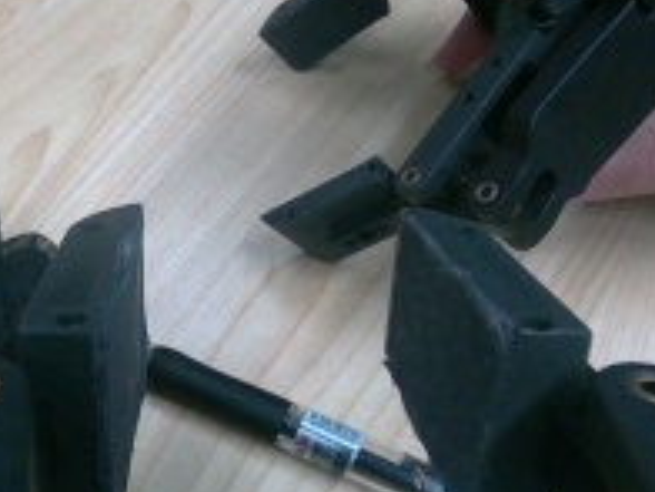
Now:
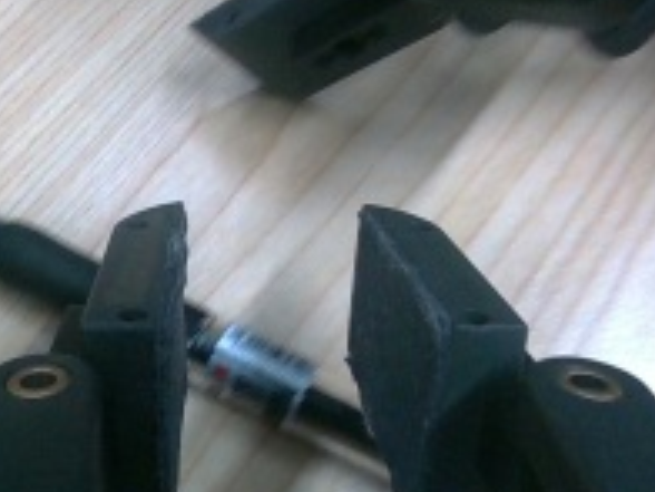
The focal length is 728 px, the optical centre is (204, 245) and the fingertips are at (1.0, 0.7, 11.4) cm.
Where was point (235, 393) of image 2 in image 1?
[313, 455]
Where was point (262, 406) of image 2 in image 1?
[330, 463]
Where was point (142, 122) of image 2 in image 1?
[232, 276]
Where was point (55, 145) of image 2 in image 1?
[177, 292]
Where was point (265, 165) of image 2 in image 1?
[318, 304]
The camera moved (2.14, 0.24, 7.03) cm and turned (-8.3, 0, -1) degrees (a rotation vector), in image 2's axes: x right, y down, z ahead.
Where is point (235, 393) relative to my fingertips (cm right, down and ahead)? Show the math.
In image 1: (313, 455)
Lens distortion: small
Without the rotation = (313, 455) rotated by (8.3, 0, 1) degrees = (307, 346)
Parallax in x = 307 − 235 = 72 px
Pixels from centre = 307 − 204 = 103 px
Depth = (focal length × move right − pixels from centre × move ahead) ÷ parallax = (728 × 2.14 − 103 × 7.03) ÷ 72 = (1557.92 − 724.09) ÷ 72 = 833.83 ÷ 72 = 11.6 cm
Right of the camera = (x − centre x) × depth ÷ focal length = (235 − 204) × 11.6 ÷ 728 = 0.5 cm
Down from the camera = (y − centre y) × depth ÷ focal length = (393 − 245) × 11.6 ÷ 728 = 2.4 cm
Offset = (right, down, depth) − fingertips = (0.5, 2.4, 11.6) − (1.0, 0.7, 11.4) = (-0.5, 1.7, 0.2) cm
If I closed now, would that point be between the fingertips? maybe
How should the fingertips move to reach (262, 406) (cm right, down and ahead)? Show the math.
In image 1: (330, 463)
Lens distortion: small
Without the rotation = (330, 463) rotated by (8.3, 0, 1) degrees = (323, 354)
Parallax in x = 323 − 262 = 61 px
Pixels from centre = 323 − 204 = 119 px
Depth = (focal length × move right − pixels from centre × move ahead) ÷ parallax = (728 × 2.14 − 119 × 7.03) ÷ 61 = (1557.92 − 836.57) ÷ 61 = 721.35 ÷ 61 = 11.8 cm
Right of the camera = (x − centre x) × depth ÷ focal length = (262 − 204) × 11.8 ÷ 728 = 0.9 cm
Down from the camera = (y − centre y) × depth ÷ focal length = (406 − 245) × 11.8 ÷ 728 = 2.6 cm
Offset = (right, down, depth) − fingertips = (0.9, 2.6, 11.8) − (1.0, 0.7, 11.4) = (-0.1, 1.9, 0.4) cm
If I closed now, would that point be between the fingertips? no
